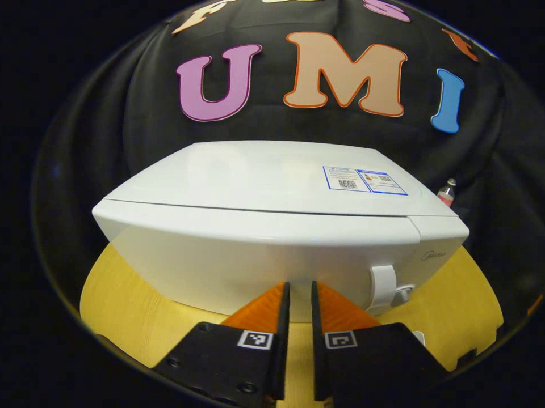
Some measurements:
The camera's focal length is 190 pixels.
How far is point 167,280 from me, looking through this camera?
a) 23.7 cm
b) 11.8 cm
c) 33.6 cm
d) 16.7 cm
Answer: d) 16.7 cm
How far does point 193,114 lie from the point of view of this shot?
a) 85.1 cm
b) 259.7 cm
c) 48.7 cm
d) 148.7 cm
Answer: c) 48.7 cm
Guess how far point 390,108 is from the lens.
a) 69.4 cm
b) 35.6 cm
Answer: b) 35.6 cm
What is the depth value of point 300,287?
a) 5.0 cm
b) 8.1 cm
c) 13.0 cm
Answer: c) 13.0 cm
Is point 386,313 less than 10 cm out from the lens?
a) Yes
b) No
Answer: b) No
